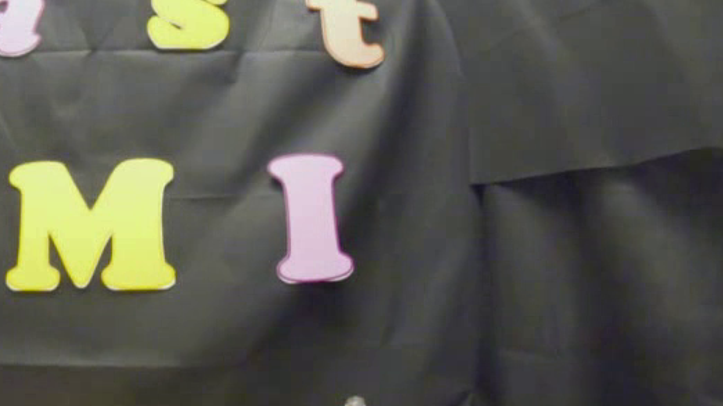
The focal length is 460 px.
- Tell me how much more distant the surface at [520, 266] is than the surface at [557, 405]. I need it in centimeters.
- 19.4cm
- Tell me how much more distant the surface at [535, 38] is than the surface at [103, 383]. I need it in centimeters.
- 27.7cm
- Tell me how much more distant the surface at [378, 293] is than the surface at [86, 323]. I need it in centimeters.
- 26.8cm
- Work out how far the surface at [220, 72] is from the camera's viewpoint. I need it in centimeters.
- 98.1cm
